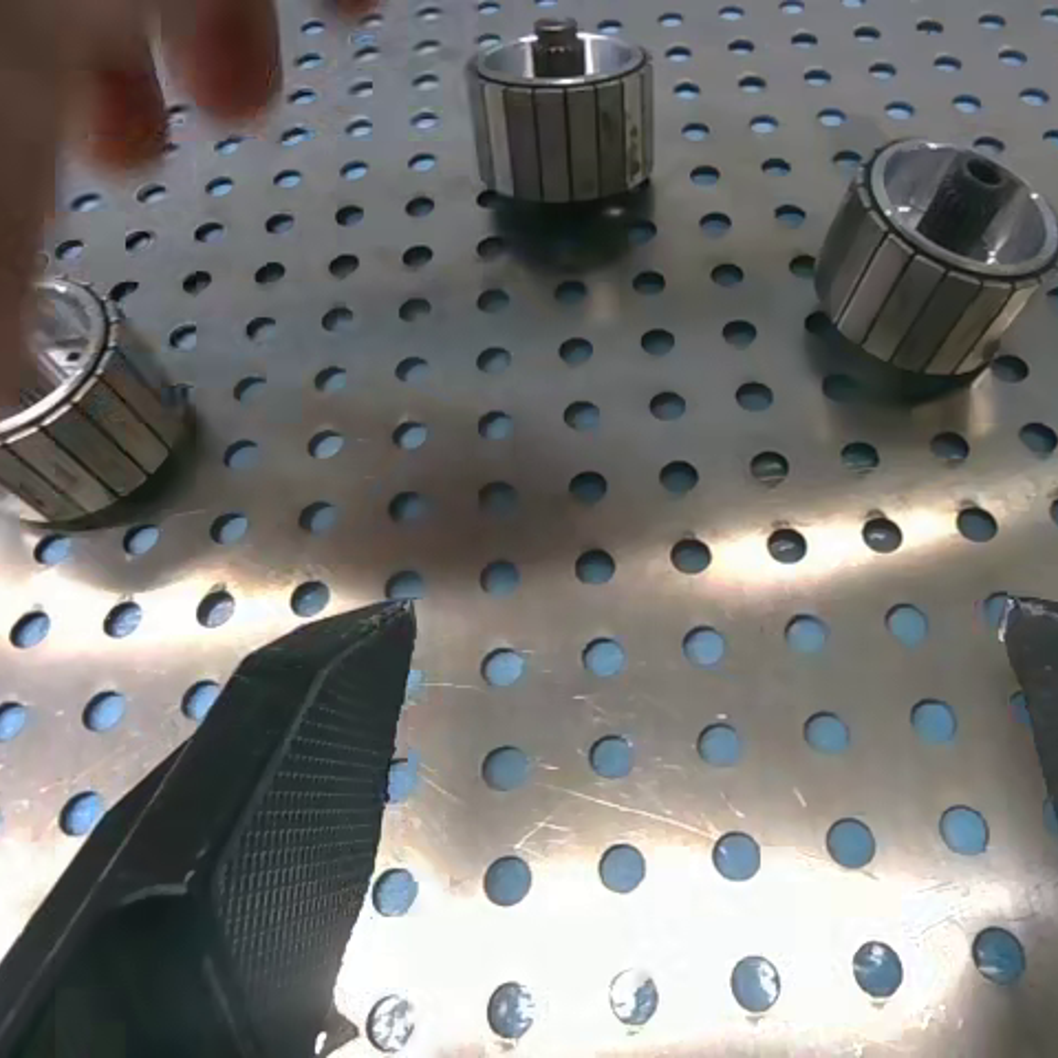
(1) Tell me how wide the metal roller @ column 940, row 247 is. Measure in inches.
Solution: ~1.3 in
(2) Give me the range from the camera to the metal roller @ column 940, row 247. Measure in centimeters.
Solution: ~13.8 cm
